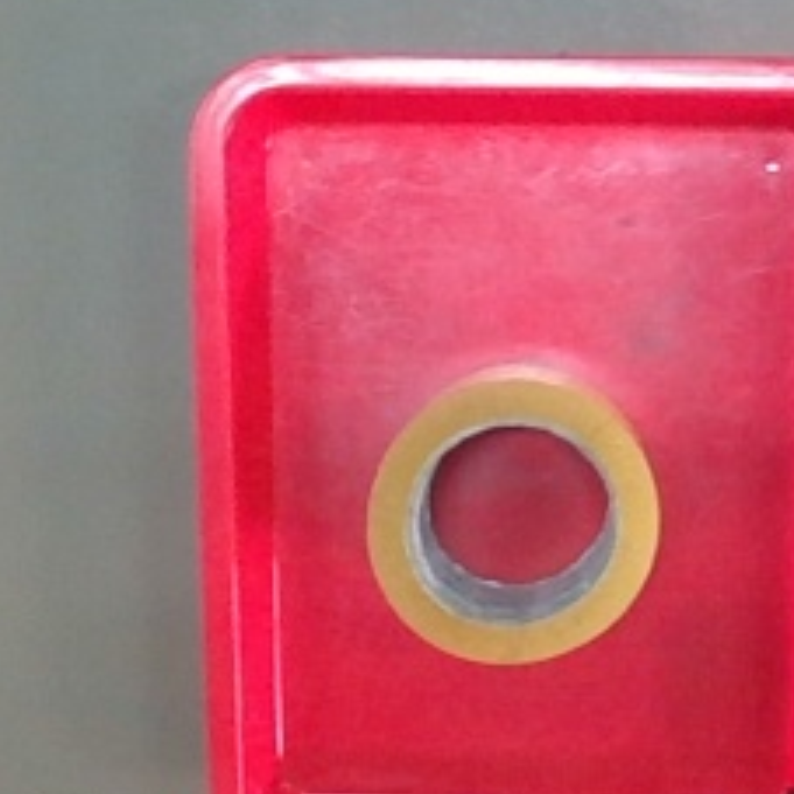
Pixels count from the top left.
(1) quick q: the tape or the red tray at (540, 316), which is smaller in real life?
Solution: tape
(2) Toward the tape in the image: is the red tray at (540, 316) moved up or down?
Solution: down
